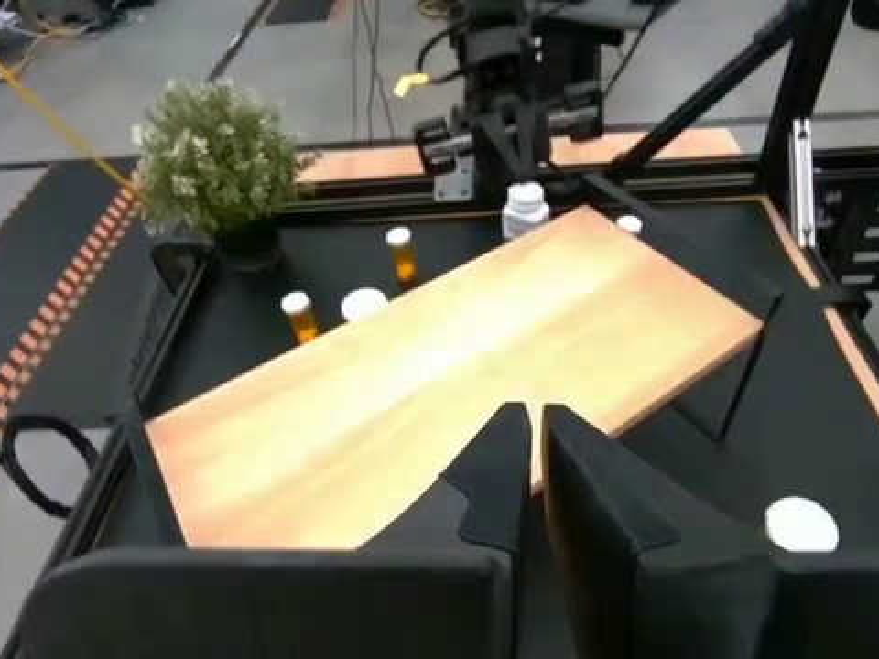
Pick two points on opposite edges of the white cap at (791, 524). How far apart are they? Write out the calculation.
Physical size ≈ 4.6 cm
Edge pixels: (766, 524), (835, 524)
Apparent size = 835 - 766 = 69 px
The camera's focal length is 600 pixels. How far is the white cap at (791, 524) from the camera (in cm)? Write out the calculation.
Depth = focal length · physical size / apparent size = 600 · 4.6 / 69 = 40.0 cm
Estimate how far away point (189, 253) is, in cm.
73.5
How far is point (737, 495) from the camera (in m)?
0.493
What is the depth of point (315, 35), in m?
3.412
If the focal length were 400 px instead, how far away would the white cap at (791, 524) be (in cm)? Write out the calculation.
Depth = focal length · physical size / apparent size = 400 · 4.6 / 69 = 26.7 cm
